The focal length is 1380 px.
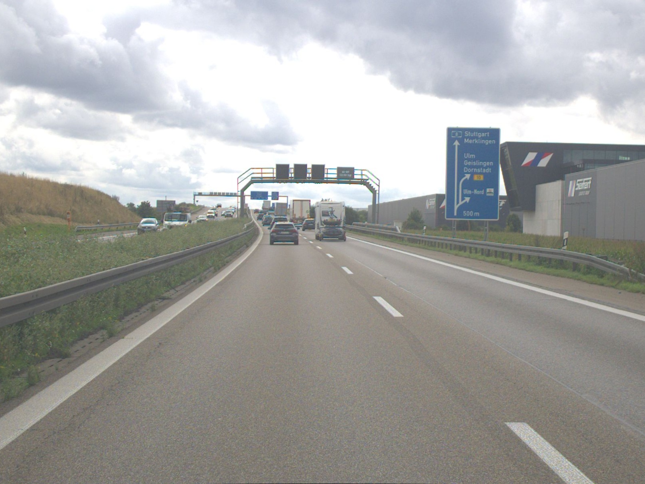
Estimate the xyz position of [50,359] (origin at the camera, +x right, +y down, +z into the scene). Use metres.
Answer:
(-2.96, 1.27, 15.02)

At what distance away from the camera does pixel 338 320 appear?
70.4 ft

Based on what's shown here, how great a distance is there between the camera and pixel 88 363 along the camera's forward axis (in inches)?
587

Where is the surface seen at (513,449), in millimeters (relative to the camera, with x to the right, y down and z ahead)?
(1290, 1393, 9337)

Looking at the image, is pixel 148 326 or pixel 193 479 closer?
pixel 193 479

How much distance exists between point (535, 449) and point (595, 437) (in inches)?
30.3

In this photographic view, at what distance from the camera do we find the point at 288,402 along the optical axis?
462 inches

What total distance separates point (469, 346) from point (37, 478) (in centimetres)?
949

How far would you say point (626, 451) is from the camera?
365 inches

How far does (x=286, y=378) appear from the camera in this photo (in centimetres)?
1357

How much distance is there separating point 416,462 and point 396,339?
30.3 feet

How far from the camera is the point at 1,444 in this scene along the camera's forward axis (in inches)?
377

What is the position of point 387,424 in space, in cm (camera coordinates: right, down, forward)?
(50, 138, 1054)

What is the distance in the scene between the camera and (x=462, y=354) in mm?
16096

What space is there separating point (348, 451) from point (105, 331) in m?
10.3

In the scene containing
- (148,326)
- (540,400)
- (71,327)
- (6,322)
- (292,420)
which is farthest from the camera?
(148,326)

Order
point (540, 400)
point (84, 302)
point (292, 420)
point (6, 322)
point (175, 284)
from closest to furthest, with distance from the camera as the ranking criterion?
point (292, 420) → point (540, 400) → point (6, 322) → point (84, 302) → point (175, 284)

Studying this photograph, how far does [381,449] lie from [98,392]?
155 inches

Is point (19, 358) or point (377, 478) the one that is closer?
point (377, 478)

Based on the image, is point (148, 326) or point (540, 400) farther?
point (148, 326)

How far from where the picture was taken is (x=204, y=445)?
9556mm

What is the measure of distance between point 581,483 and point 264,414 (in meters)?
3.40

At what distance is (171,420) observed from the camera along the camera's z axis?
420 inches
